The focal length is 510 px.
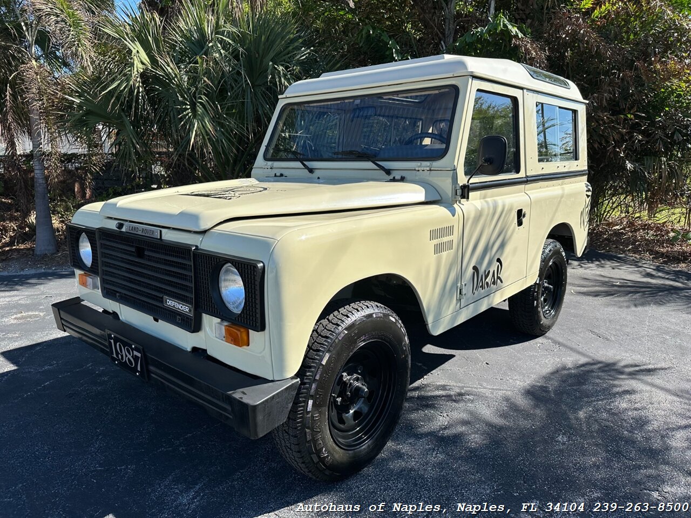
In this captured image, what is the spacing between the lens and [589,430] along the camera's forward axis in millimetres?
3146

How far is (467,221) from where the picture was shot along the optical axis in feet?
10.6

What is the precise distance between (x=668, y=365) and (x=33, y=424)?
4.63m

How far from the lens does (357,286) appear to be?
3061 mm

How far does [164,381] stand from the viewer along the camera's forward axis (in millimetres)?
2457

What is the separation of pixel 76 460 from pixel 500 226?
9.91 ft

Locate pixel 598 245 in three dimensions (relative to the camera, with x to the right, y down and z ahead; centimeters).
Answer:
(447, -23, 904)

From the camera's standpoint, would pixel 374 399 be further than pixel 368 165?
No

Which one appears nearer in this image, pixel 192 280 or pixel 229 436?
pixel 192 280

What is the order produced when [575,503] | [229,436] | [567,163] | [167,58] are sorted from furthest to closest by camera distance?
1. [167,58]
2. [567,163]
3. [229,436]
4. [575,503]

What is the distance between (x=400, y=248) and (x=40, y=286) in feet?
18.4

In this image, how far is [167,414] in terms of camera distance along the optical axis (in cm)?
334

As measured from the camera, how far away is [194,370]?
2.34m

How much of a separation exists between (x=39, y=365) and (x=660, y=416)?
453 cm

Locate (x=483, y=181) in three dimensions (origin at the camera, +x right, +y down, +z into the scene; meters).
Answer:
(0.93, -0.52, 3.43)

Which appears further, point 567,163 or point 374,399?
point 567,163

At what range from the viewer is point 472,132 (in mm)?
3312

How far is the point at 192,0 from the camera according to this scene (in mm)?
7195

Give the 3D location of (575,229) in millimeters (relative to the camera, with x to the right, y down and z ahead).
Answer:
(2193, -281, 4879)

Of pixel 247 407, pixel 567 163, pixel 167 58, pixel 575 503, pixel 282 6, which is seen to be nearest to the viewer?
pixel 247 407

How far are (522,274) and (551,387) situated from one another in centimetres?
87

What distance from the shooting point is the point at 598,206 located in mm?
9281

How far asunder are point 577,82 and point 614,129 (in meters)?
0.93
